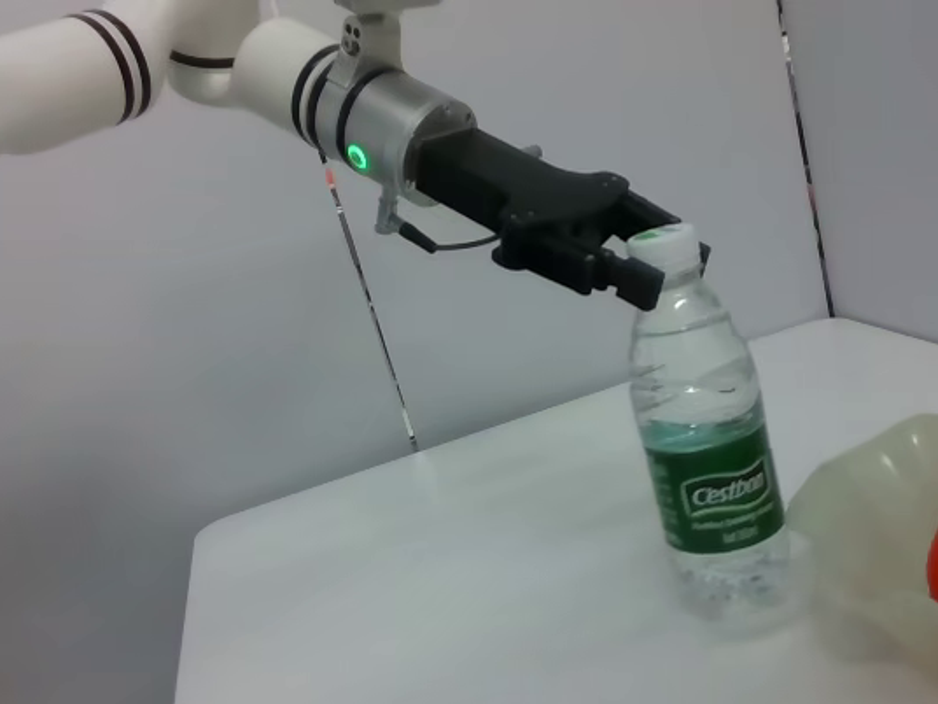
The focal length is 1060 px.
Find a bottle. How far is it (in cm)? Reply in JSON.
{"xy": [695, 386], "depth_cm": 51.1}
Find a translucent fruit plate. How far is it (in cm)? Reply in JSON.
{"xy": [867, 512], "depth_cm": 53.6}
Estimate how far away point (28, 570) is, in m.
0.901
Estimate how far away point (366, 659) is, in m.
0.612
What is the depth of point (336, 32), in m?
0.836
